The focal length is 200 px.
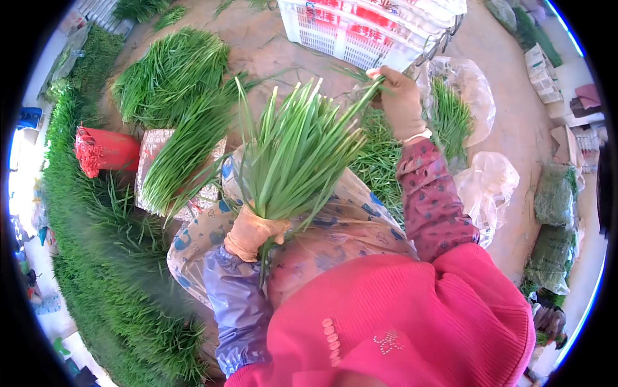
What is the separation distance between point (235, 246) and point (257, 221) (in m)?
0.053

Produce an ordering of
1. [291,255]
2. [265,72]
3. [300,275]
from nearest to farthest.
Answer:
[300,275]
[291,255]
[265,72]

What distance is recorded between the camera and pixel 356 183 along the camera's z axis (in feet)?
1.487

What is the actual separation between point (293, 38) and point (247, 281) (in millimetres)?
1014

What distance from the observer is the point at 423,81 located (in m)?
0.740

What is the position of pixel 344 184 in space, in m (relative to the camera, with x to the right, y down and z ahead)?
(0.076, -0.011, 0.442)

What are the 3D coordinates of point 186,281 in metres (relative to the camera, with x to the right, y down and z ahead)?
(-0.304, 0.224, 0.371)

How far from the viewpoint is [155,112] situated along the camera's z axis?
0.681 m

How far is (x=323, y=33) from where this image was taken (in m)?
0.650

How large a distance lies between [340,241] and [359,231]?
40 millimetres

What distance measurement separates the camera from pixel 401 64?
0.624m

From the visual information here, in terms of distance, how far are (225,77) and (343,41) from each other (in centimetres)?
60.1

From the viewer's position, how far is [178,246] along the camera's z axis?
1.338ft

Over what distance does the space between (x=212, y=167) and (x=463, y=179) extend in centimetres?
100.1

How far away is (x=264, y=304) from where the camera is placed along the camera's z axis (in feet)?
0.984

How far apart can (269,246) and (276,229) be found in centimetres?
4.1

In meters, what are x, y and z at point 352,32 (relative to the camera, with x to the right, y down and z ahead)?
(0.158, -0.600, 0.572)

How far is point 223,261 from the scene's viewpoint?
0.889 ft

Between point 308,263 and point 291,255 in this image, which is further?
point 291,255

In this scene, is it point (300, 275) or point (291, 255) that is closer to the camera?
point (300, 275)

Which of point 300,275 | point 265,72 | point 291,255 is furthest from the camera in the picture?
point 265,72

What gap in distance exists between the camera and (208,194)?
0.568 meters
